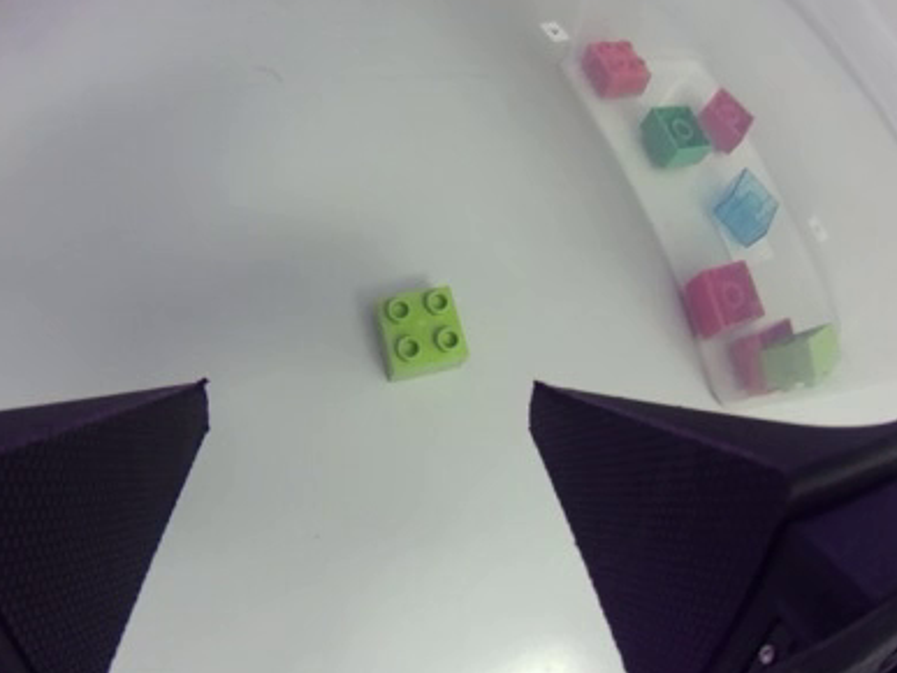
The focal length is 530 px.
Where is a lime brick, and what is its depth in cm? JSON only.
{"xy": [427, 335], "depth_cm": 20.9}
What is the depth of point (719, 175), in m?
0.192
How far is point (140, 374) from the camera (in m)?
0.213
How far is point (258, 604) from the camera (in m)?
0.177
